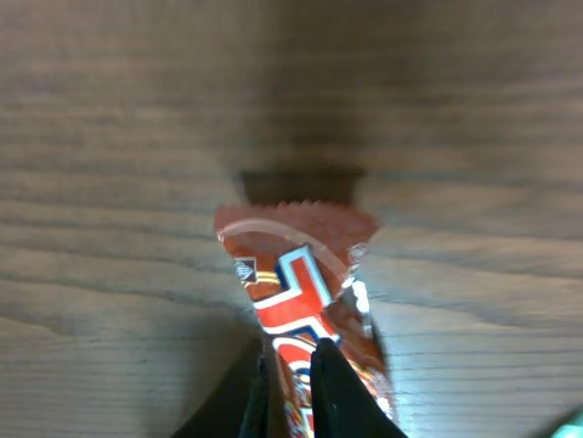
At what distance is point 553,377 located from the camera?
149 mm

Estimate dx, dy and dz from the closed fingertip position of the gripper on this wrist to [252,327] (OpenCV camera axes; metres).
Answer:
(-0.013, 0.009, 0.061)

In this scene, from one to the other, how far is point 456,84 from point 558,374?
0.375 feet

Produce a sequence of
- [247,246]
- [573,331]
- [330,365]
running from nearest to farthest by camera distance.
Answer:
[330,365], [247,246], [573,331]

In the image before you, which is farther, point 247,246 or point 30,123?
point 30,123

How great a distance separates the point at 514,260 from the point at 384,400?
0.230 ft

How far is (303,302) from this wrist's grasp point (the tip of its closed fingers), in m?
0.027

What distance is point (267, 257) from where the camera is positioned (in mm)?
121

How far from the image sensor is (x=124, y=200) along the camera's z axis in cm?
15.0

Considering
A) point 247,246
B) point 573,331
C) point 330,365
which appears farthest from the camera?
point 573,331

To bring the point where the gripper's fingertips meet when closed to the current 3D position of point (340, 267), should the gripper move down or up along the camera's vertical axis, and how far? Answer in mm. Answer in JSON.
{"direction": "up", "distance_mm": 19}

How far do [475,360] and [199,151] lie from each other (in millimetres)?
131

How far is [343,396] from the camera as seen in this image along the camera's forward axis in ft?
0.213

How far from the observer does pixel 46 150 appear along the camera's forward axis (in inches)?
5.88

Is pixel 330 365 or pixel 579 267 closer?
pixel 330 365

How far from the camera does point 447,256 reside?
0.144m

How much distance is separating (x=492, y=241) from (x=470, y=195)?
0.062 ft

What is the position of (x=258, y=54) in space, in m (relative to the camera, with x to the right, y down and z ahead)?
(-0.012, -0.057, 0.136)

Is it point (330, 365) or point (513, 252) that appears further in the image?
point (513, 252)

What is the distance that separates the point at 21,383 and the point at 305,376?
13.4cm

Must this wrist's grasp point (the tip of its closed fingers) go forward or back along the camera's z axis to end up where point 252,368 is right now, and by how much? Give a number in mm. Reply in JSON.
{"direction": "back", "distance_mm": 20}

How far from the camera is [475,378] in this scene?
0.499ft

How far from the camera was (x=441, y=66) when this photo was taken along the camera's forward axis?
13.2 centimetres

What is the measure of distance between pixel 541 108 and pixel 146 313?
16.3 cm

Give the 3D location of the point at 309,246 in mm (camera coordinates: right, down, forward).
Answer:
(5, 8, 121)

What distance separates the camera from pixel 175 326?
0.159 metres

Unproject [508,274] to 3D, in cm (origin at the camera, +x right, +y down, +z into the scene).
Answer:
(7.9, 2.0, 14.3)
